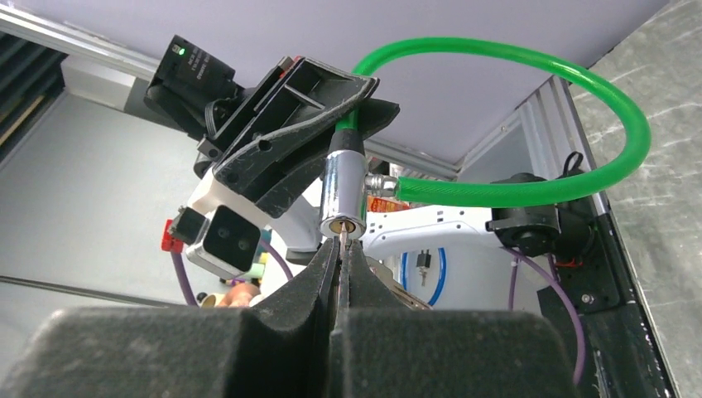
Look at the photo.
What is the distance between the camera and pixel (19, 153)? 115.6 inches
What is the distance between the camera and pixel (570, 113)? 22.2 inches
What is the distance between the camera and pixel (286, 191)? 9.8 inches
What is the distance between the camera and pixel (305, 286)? 3.5 inches
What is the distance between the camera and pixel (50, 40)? 24.3 inches
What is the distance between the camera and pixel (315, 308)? 2.8 inches
